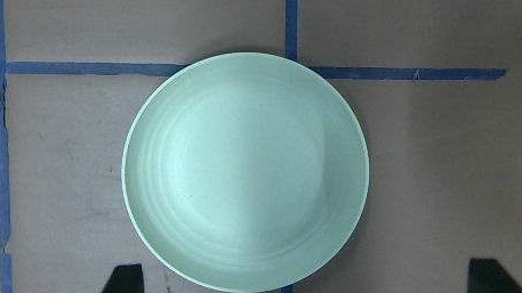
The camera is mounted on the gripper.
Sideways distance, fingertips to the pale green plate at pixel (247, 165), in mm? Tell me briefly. Looks like 27 mm to the left.
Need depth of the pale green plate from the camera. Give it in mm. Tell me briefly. About 449 mm.
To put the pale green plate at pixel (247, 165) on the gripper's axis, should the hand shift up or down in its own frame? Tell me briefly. The gripper should go down.
